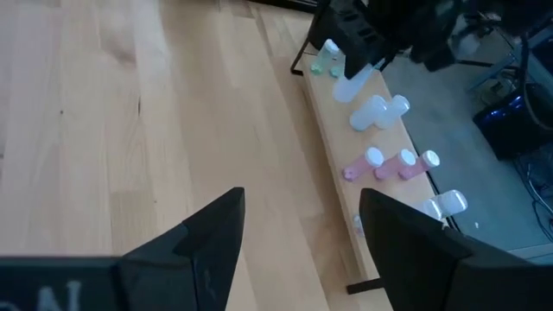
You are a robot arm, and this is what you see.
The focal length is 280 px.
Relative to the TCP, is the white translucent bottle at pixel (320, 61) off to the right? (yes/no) Yes
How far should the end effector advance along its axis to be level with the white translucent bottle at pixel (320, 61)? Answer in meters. 0.424 m
